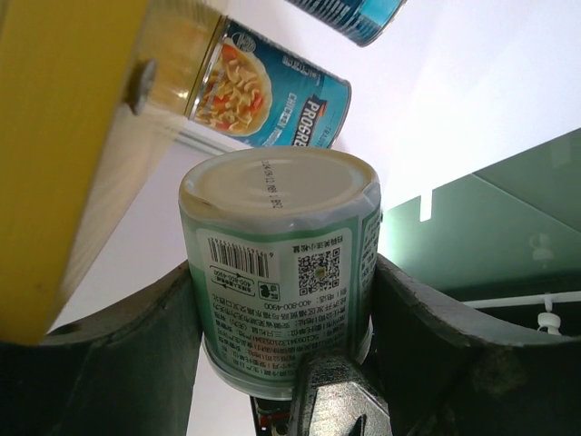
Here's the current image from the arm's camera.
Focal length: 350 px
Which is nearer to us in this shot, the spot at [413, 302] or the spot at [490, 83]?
spot at [413, 302]
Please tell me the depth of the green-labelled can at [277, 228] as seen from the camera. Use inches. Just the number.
3.5
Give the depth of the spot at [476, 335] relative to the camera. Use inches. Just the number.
2.6
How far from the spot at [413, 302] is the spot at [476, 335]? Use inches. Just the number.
1.1
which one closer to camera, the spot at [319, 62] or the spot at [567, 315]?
spot at [319, 62]
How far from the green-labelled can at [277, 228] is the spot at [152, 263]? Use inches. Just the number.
28.7
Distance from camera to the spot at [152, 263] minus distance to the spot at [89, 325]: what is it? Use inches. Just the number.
26.4
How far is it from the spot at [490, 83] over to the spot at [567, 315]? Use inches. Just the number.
55.3
